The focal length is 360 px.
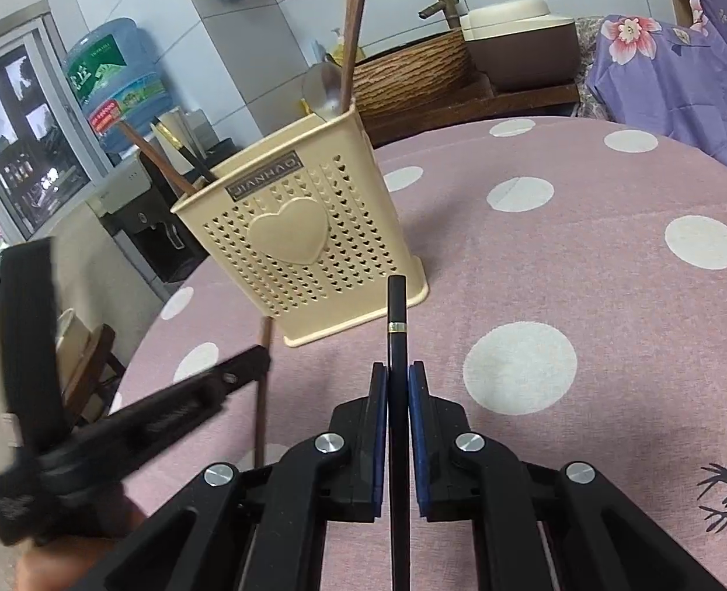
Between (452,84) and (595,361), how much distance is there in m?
0.759

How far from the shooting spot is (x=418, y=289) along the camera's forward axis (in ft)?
0.925

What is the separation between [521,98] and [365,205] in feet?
1.882

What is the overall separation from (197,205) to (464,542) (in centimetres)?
25.5

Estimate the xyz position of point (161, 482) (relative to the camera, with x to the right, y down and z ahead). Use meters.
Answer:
(-0.187, 0.170, 0.256)

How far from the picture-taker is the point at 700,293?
0.161m

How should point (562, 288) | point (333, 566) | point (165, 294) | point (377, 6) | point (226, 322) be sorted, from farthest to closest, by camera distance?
1. point (165, 294)
2. point (377, 6)
3. point (226, 322)
4. point (562, 288)
5. point (333, 566)

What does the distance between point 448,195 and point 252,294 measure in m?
0.241

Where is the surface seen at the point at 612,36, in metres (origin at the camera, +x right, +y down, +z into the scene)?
(0.478, -0.511, 0.436)

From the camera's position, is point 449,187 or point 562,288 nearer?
point 562,288

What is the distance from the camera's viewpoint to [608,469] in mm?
133

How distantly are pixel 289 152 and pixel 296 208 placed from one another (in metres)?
0.038

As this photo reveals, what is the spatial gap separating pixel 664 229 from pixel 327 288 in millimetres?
279

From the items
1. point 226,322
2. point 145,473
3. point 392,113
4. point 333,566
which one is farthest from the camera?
point 392,113

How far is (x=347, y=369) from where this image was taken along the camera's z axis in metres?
0.266

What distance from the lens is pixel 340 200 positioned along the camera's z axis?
22.3 cm

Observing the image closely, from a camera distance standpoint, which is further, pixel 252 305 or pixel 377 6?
pixel 377 6

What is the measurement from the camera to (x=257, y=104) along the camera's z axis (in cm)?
89.3

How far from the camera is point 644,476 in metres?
0.118

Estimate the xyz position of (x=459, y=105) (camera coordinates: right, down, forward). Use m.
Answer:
(0.190, -0.389, 0.644)

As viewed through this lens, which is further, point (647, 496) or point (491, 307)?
point (491, 307)

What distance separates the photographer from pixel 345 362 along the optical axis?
0.272 metres

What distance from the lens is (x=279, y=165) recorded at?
0.205 m
